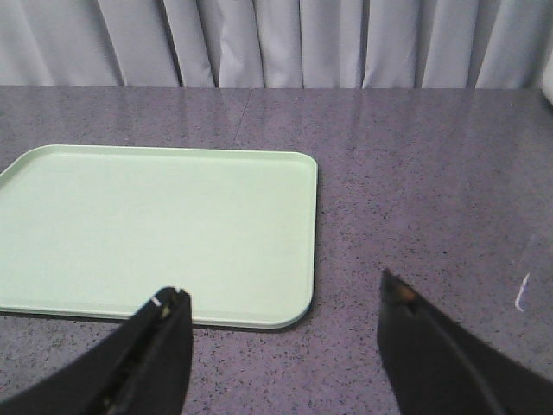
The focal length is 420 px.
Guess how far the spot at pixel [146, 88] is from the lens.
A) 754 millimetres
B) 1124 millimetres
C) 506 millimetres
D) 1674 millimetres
A
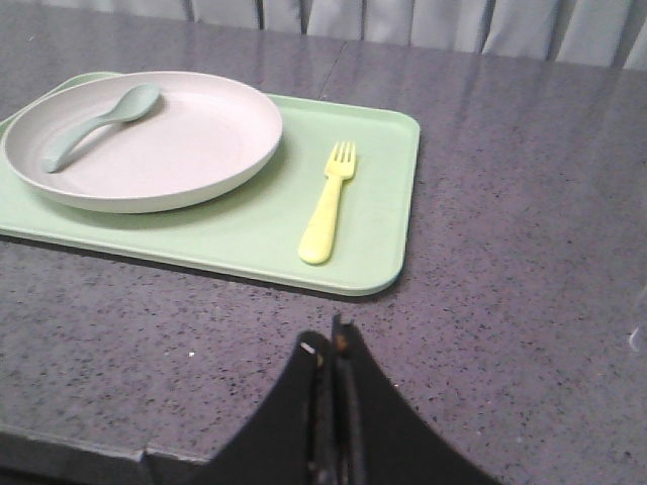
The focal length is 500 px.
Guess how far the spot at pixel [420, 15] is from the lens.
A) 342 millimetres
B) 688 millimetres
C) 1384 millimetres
B
